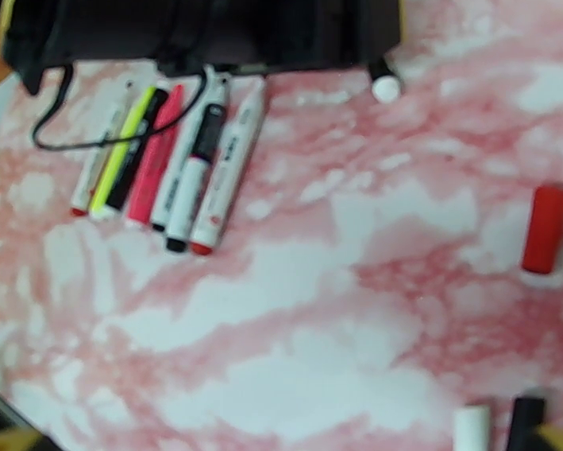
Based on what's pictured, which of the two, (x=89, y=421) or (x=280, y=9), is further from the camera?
(x=89, y=421)

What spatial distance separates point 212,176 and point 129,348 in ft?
0.44

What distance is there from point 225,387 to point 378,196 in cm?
14.1

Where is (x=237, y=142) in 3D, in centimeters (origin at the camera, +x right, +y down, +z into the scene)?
(-2.9, -5.3, 34.1)

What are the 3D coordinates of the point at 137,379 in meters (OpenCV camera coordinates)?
(-0.098, 0.105, 0.343)

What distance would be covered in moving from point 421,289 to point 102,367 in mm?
242

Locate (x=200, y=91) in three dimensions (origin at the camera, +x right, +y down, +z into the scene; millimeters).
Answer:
(-52, -87, 334)

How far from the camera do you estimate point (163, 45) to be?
0.644ft

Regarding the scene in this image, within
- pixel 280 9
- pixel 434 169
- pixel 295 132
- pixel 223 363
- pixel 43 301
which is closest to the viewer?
pixel 280 9

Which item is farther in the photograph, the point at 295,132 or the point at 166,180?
the point at 166,180

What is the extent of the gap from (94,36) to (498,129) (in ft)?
0.65

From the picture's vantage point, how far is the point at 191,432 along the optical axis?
0.30 m

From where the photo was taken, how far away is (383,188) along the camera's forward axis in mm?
283

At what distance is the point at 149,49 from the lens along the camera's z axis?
19.2cm

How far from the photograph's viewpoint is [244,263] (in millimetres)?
322

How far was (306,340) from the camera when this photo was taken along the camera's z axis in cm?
27.9

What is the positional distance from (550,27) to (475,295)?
15.4 centimetres

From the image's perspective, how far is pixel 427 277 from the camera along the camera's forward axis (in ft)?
0.83

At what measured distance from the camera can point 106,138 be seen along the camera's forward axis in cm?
44.6

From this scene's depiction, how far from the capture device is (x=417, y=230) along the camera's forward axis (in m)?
0.26

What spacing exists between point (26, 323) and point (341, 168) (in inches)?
13.20

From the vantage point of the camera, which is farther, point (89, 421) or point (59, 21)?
point (89, 421)

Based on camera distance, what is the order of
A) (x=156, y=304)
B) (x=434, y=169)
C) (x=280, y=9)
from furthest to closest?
(x=156, y=304) → (x=434, y=169) → (x=280, y=9)
